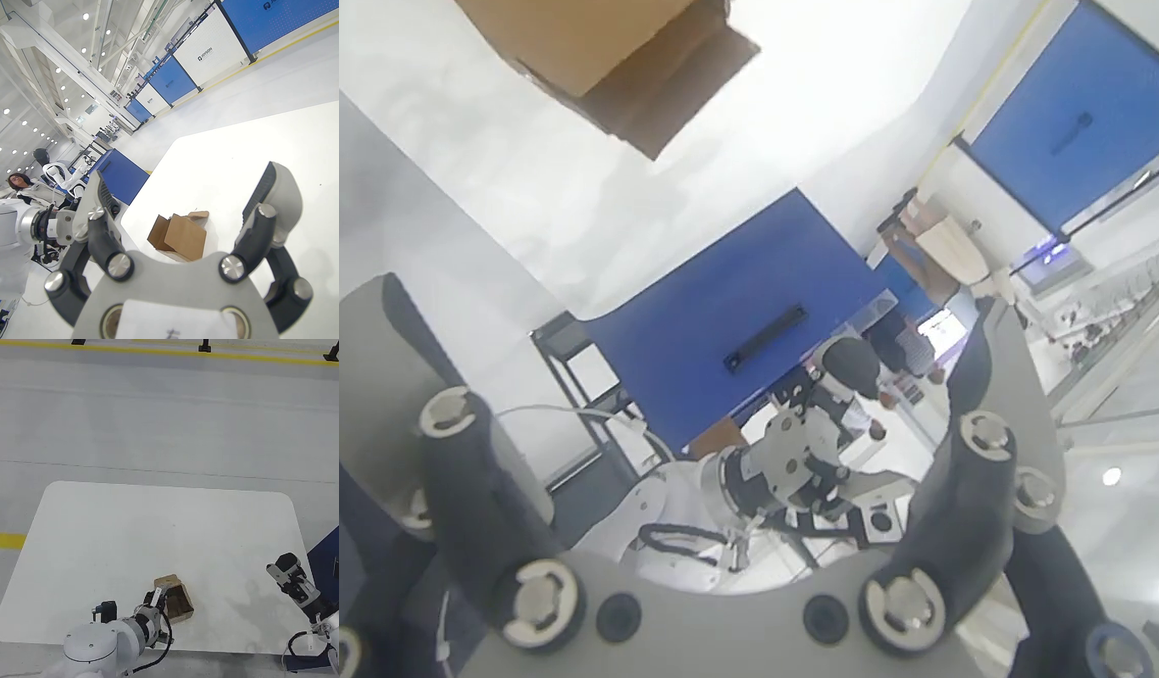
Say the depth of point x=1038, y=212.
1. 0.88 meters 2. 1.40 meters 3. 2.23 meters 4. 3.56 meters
4.
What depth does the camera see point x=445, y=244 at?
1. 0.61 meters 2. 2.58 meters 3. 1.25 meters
3.
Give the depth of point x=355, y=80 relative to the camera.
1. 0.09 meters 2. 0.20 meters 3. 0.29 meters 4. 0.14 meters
2.
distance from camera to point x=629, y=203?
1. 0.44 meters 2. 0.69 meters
1.
